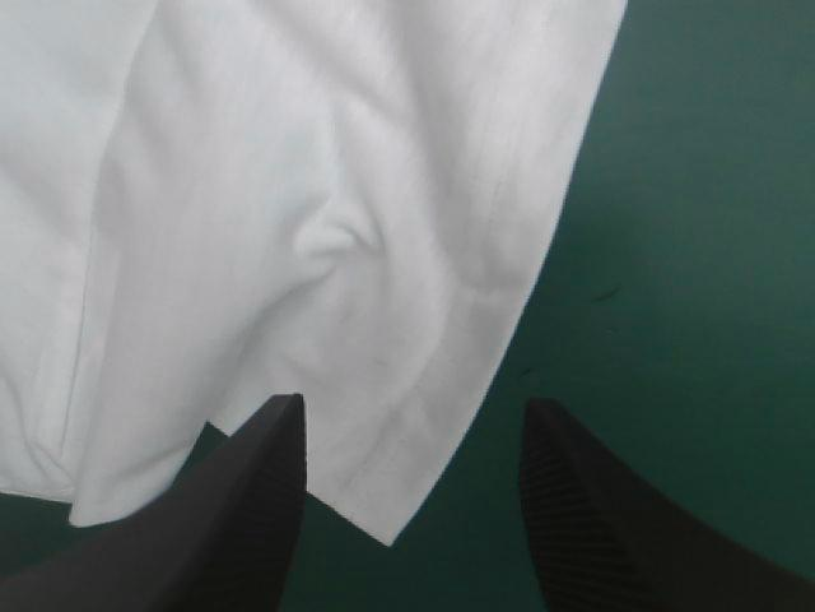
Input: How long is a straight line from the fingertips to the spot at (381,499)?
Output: ~0.081 metres
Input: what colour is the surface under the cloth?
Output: it's dark green.
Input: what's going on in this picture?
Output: a wrinkled piece of white fabric lies on a dark green surface, with two black gripper fingers reaching in from the bottom.
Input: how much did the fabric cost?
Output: can't tell from the photo
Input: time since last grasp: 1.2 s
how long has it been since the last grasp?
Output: it's been 1.2 s since the last grasp.
